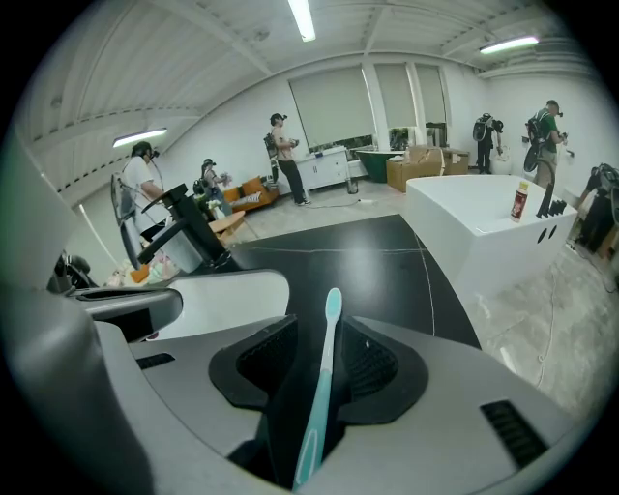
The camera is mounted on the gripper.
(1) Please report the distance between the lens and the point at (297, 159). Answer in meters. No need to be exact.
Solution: Approx. 2.96 meters.
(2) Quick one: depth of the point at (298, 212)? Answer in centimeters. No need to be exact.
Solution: Approx. 242 centimeters.
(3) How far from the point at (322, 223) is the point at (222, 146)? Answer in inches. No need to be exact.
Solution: Approx. 128 inches.
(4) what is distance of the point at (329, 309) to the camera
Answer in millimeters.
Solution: Approx. 141 millimeters.
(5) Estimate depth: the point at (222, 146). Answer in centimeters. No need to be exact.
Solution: Approx. 273 centimeters.
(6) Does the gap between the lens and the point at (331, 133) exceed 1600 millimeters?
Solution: Yes.
